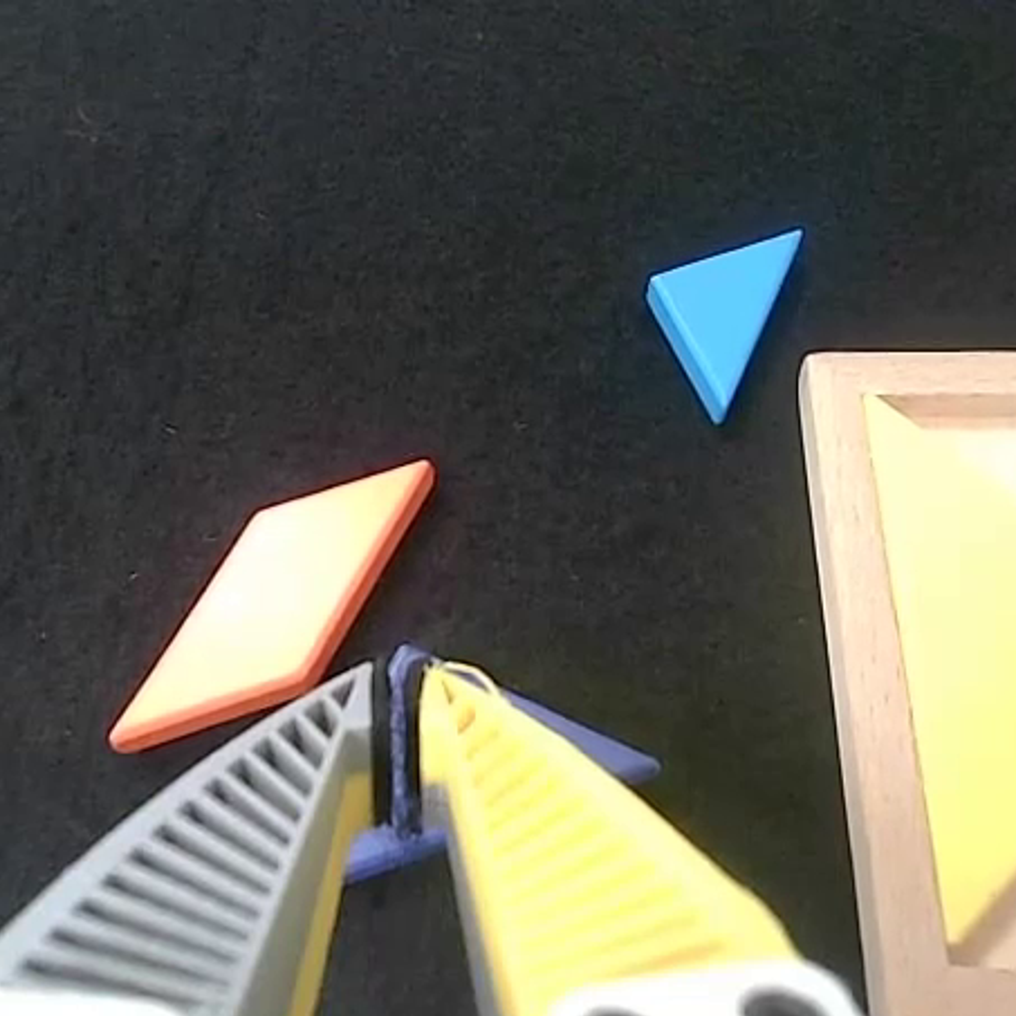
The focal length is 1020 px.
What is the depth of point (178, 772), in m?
0.182
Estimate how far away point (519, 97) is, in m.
0.243
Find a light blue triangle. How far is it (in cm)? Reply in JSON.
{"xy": [723, 312], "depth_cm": 20.4}
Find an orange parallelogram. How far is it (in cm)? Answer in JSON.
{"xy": [279, 595], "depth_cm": 18.6}
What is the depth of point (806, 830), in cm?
16.5
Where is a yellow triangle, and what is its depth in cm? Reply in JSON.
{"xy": [996, 676], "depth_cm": 16.8}
